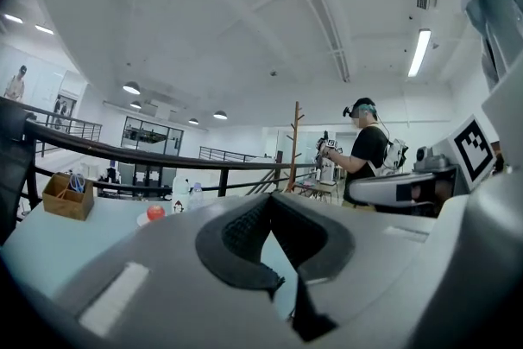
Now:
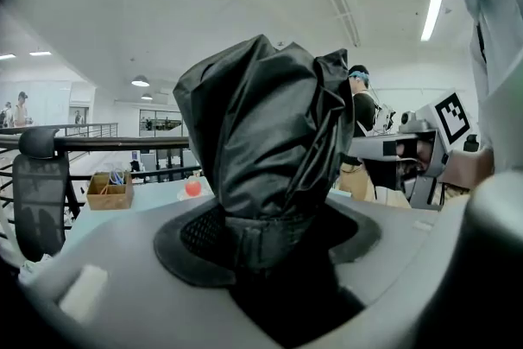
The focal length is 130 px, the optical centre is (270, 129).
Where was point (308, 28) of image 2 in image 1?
[301, 61]
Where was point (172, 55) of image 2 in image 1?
[168, 69]
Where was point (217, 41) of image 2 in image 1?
[213, 62]
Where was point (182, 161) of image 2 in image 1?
[161, 178]
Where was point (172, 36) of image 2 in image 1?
[171, 50]
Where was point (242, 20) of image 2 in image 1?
[241, 46]
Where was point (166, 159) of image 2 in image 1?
[144, 173]
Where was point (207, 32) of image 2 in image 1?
[205, 52]
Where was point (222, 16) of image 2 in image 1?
[221, 40]
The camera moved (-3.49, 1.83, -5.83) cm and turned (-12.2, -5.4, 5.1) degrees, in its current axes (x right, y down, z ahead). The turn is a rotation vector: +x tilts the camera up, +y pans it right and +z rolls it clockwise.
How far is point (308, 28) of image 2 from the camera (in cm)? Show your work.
Same point in image 1: (301, 61)
Lens distortion: too large to triangulate
Depth by eye ≈ 268.7 cm
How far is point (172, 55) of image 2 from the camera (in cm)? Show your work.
Same point in image 1: (168, 69)
Lens distortion: too large to triangulate
Depth by eye ≈ 332.8 cm
